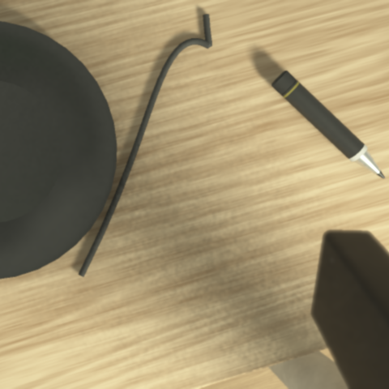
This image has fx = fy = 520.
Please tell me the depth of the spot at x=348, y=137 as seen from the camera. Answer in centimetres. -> 40.0 cm.
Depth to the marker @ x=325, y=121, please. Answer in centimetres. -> 39.8 cm.
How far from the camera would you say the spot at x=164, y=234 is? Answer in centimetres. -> 39.2 cm.
